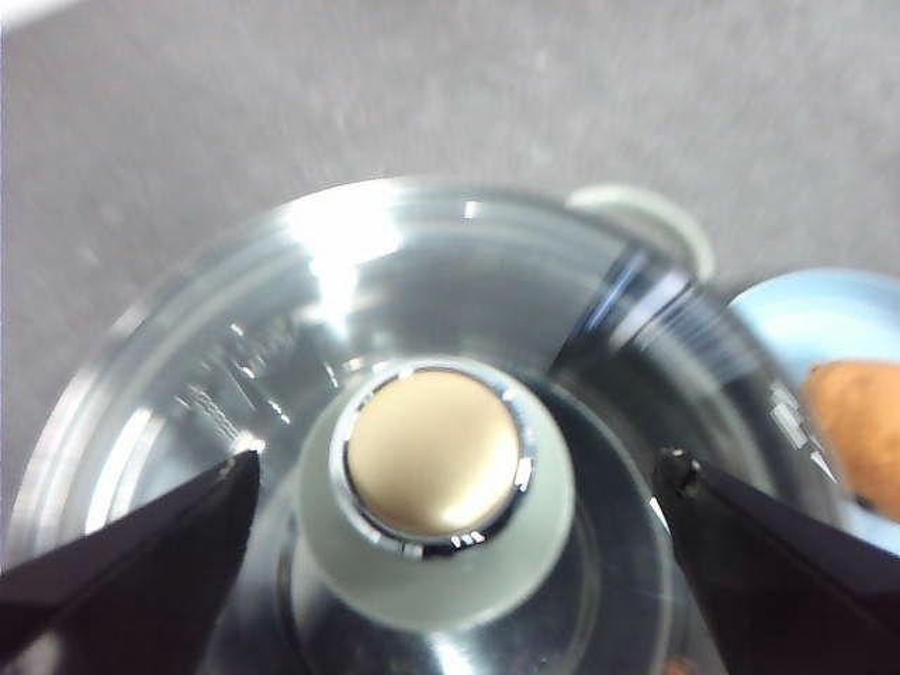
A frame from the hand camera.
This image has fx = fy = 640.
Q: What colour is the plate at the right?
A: Light blue.
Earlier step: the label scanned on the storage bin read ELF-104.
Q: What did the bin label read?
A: The bin label read ELF-104.
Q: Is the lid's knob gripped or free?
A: The knob is free, with the gripper fingers apart on either side of it.
Q: lateral/vertical alignment correction for the knob @ (x=436, y=492)
A: 0.005 m left, 0.008 m down
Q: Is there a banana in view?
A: No, there is no banana in view.
